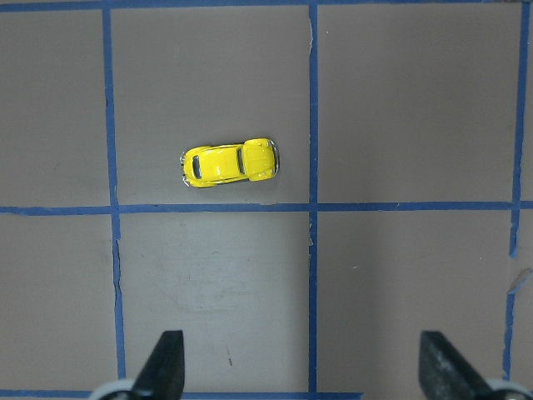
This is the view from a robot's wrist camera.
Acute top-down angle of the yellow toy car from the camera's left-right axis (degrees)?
8
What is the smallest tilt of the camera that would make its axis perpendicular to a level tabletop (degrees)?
6
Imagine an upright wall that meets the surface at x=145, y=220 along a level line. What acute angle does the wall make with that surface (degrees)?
90
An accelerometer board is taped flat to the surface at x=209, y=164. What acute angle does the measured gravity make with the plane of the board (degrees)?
82
